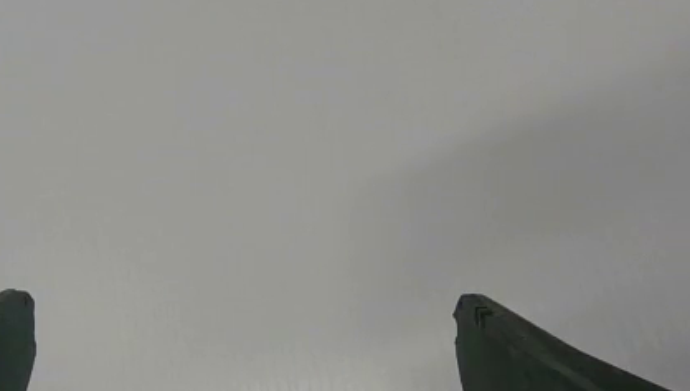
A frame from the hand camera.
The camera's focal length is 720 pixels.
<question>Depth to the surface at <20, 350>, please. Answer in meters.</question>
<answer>0.135</answer>
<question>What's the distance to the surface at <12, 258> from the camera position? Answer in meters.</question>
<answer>0.342</answer>
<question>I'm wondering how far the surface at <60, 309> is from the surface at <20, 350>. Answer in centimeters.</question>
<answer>20.2</answer>
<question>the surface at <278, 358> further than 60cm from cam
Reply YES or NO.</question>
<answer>NO</answer>
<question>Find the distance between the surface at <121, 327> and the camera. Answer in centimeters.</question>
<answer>31.1</answer>
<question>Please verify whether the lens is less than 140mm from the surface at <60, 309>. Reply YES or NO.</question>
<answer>NO</answer>
